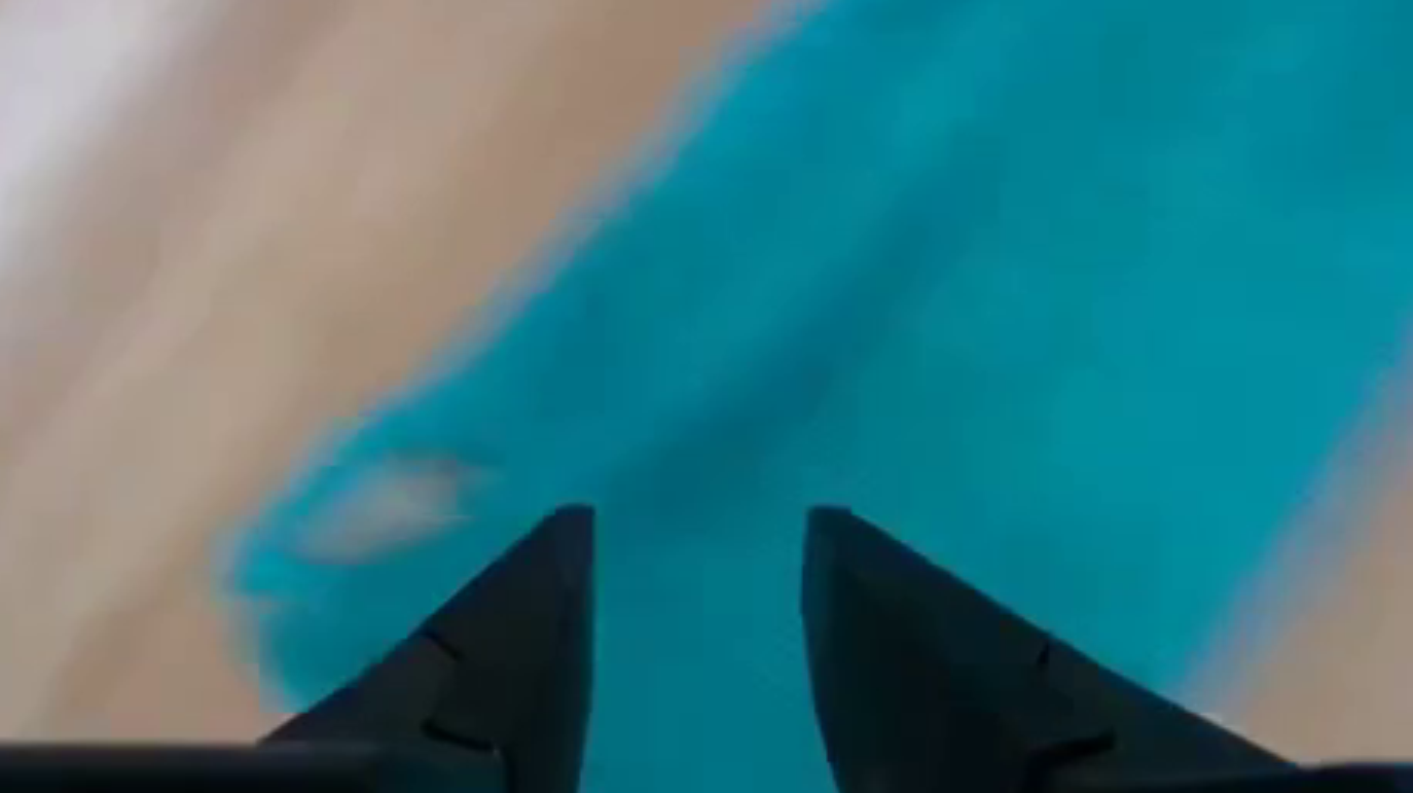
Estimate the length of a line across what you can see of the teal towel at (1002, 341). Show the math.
Physical size: about 13.4 cm
Endpoints: (741, 65), (1239, 592)
Apparent size = sqrt((1239 - 741)^2 + (592 - 65)^2) = 725 px
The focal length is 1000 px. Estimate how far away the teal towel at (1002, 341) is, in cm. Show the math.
Depth = focal length * physical size / apparent size = 1000 * 13.4 / 725 = 18.5 cm
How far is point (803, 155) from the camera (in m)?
0.200
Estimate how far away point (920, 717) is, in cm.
7.8
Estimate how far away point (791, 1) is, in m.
0.215
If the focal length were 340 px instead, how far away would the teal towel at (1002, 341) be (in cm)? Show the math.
Depth = focal length * physical size / apparent size = 340 * 13.4 / 725 = 6.3 cm
